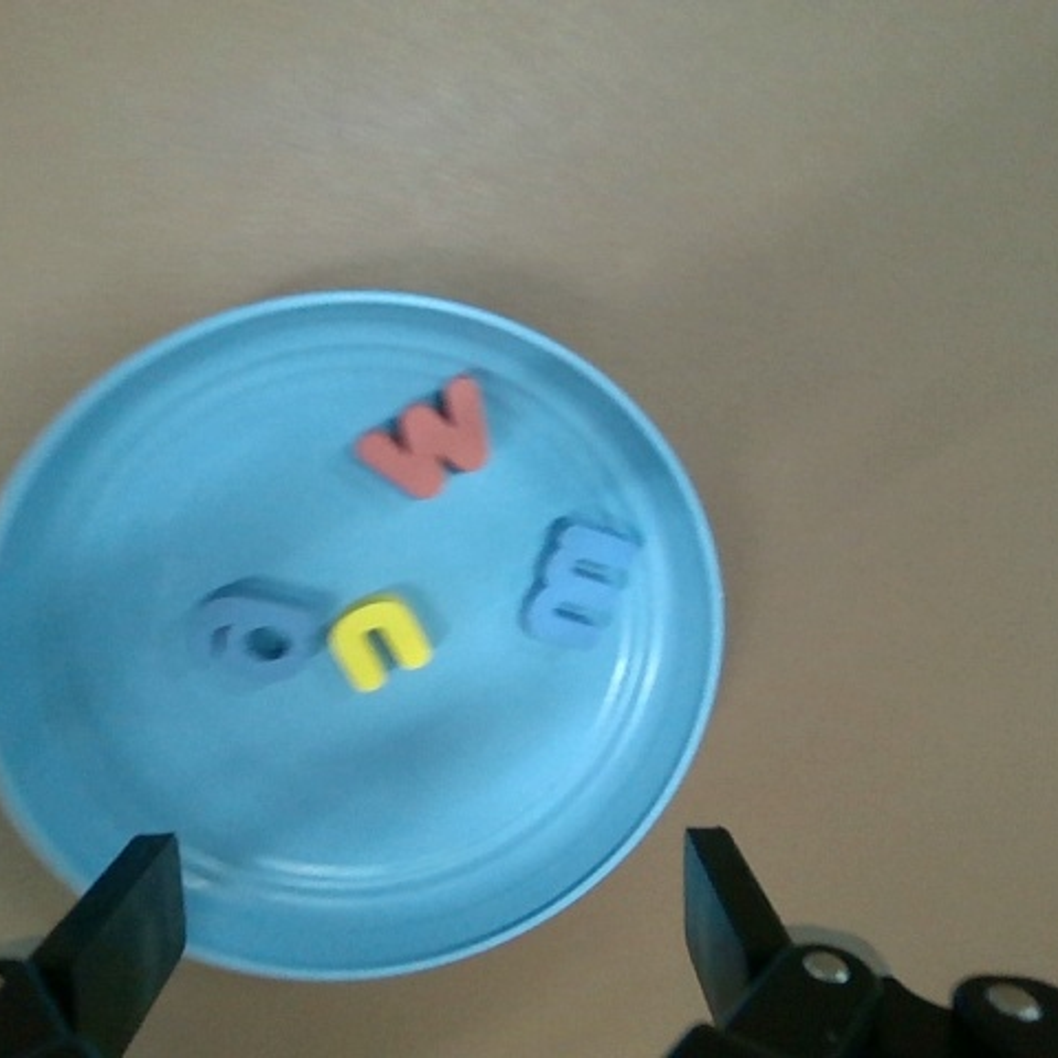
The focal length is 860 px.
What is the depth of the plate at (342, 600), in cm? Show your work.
Actual span ~ 19.6 cm
Edge pixels: (29, 453), (660, 810)
Span in the image = sqrt((660 - 29)**2 + (810 - 453)**2) = 725 px
Depth = focal length * actual span / span in the image = 860 * 19.6 / 725 = 23.2 cm
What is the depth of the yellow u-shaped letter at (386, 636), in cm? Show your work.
Actual span ~ 2.4 cm
Edge pixels: (338, 660), (415, 622)
Span in the image = sqrt((415 - 338)**2 + (660 - 622)**2) = 86 px
Depth = focal length * actual span / span in the image = 860 * 2.4 / 86 = 24.0 cm
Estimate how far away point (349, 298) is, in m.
0.201
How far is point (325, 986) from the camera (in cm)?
28.2
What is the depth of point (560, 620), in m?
0.250
